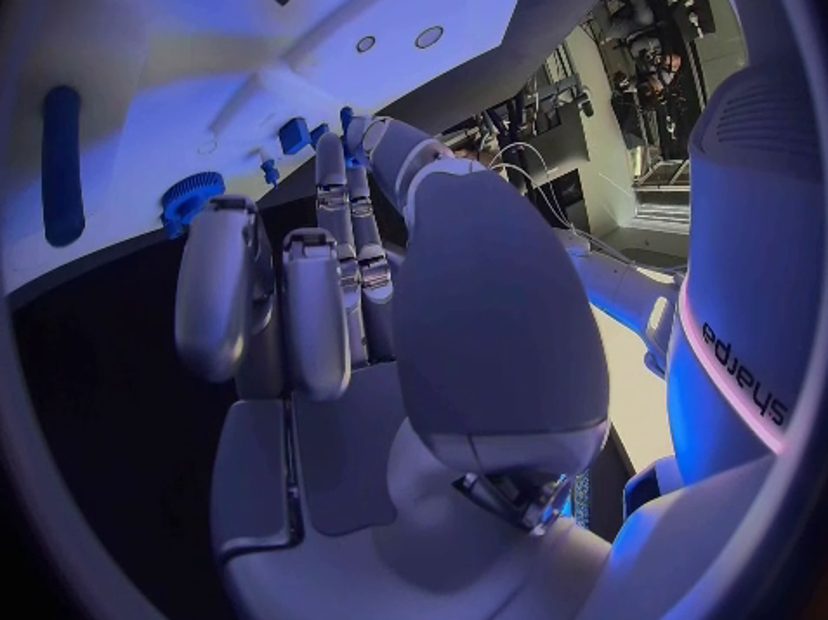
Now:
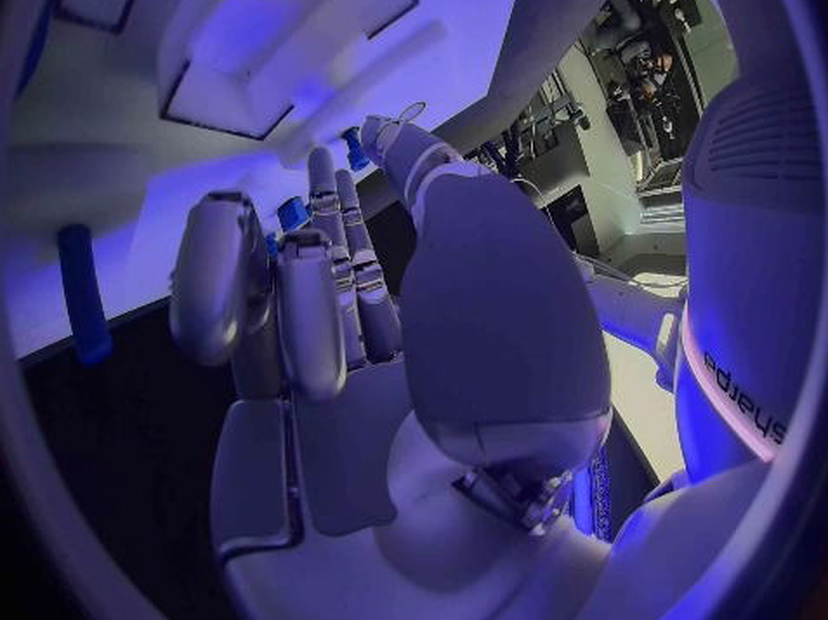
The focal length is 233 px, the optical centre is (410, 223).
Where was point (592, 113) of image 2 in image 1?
[596, 100]
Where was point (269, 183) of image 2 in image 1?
[276, 92]
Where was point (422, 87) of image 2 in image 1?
[442, 11]
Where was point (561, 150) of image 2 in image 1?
[563, 131]
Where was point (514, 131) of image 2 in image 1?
[519, 102]
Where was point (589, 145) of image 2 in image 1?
[590, 131]
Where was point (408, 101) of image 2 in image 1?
[427, 23]
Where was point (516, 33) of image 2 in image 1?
out of view
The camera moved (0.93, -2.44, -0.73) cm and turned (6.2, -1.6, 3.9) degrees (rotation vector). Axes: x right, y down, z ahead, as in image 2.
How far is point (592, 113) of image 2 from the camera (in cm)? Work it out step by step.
Match in image 1: (596, 100)
Lens distortion: too large to triangulate
Depth ≈ 228.9 cm
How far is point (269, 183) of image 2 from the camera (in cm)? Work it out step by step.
Match in image 1: (276, 92)
Lens distortion: too large to triangulate
Depth ≈ 14.0 cm
